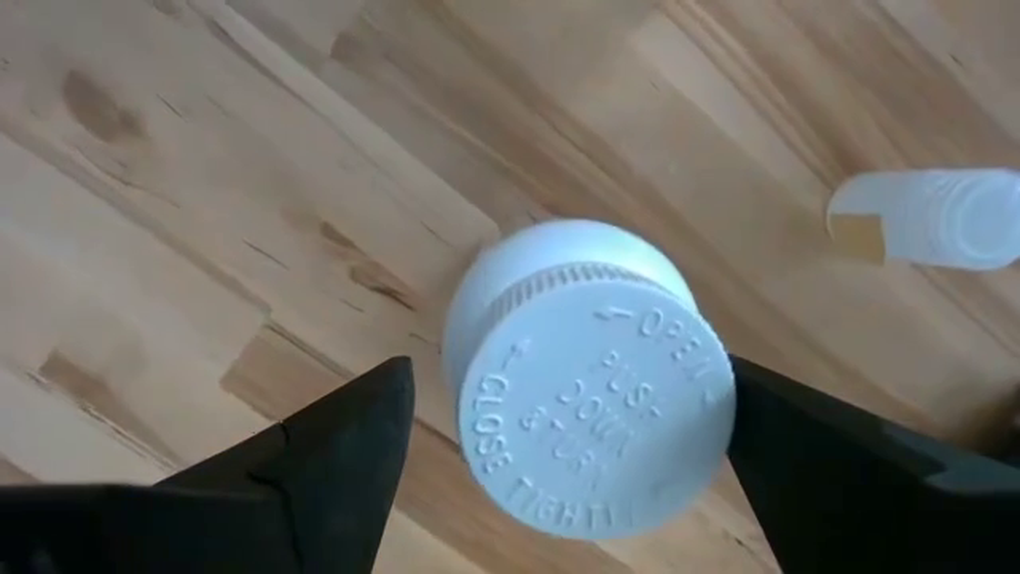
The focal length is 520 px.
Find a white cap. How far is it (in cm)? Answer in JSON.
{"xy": [585, 361], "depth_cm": 8.8}
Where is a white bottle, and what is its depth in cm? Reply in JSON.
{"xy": [926, 216], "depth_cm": 16.4}
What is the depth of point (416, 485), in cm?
23.5
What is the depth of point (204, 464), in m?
0.06
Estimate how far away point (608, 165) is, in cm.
20.8
